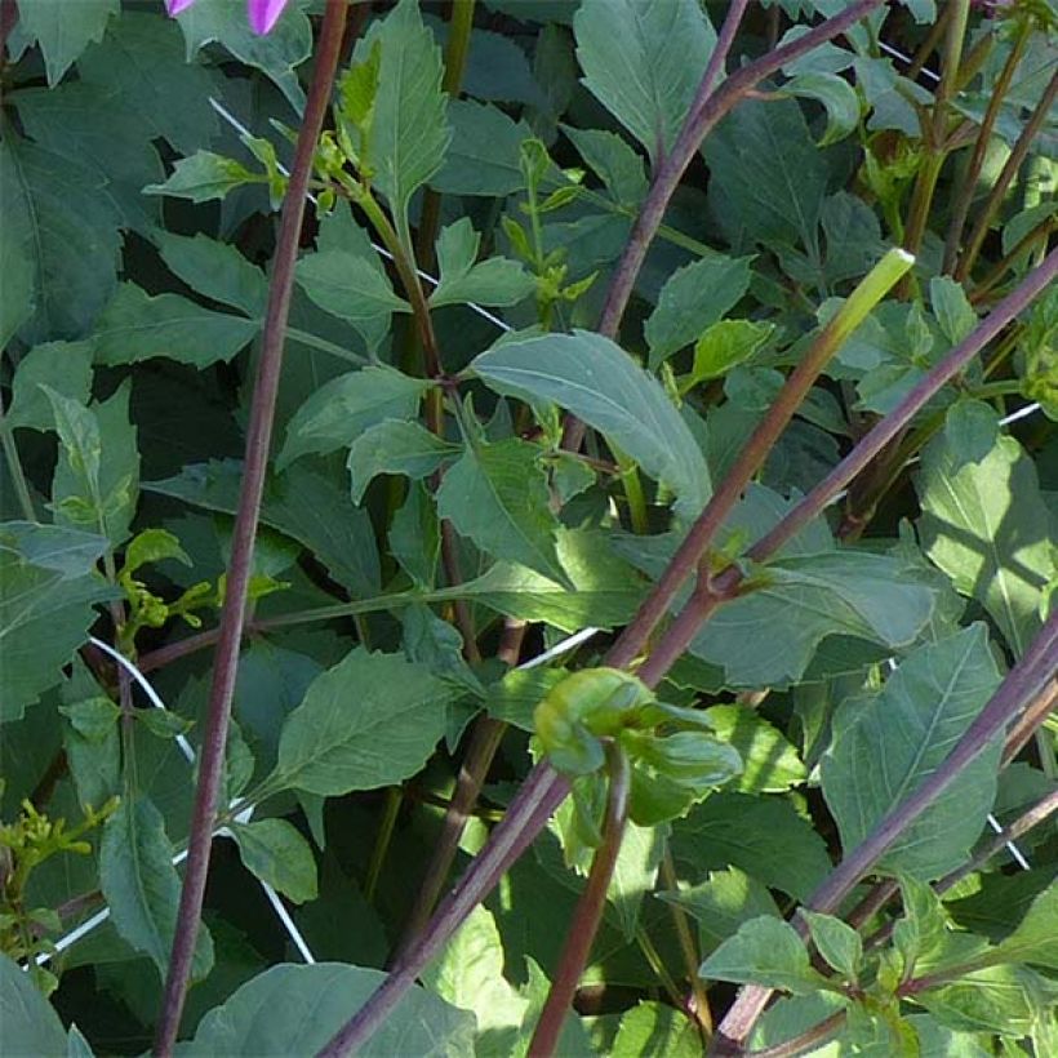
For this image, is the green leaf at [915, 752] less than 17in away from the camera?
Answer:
Nope.
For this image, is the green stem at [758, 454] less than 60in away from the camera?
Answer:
Yep.
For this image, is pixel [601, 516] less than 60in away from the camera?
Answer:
Yep.
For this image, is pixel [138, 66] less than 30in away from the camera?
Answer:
Nope.
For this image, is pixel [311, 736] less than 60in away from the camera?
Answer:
Yep.
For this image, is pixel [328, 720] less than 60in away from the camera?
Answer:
Yep.
